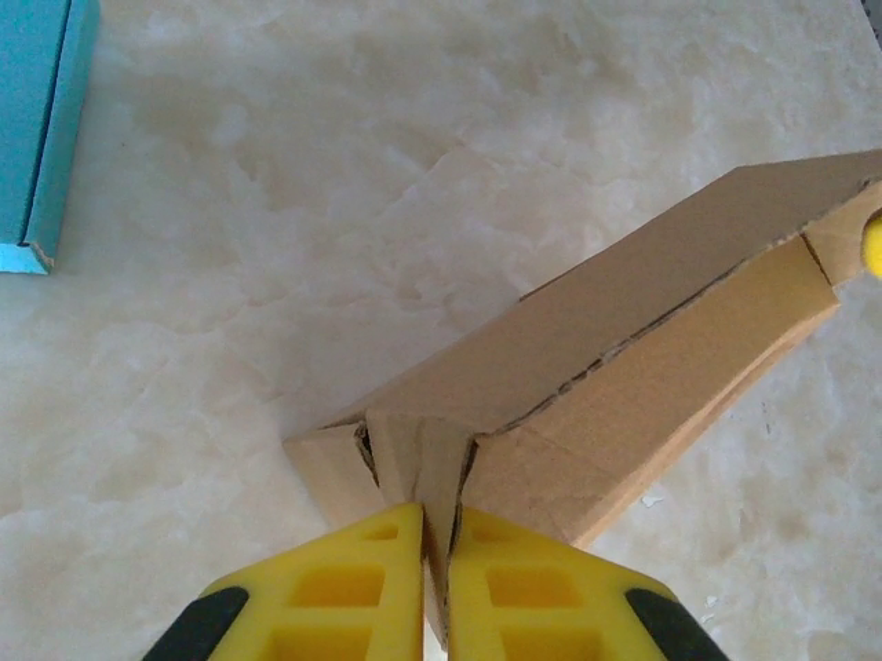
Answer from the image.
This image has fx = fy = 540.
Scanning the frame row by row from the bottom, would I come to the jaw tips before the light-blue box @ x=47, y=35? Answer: yes
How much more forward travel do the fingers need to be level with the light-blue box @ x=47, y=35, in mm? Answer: roughly 179 mm
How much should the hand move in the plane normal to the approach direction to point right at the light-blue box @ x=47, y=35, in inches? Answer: 6.2 in left and 3.4 in up
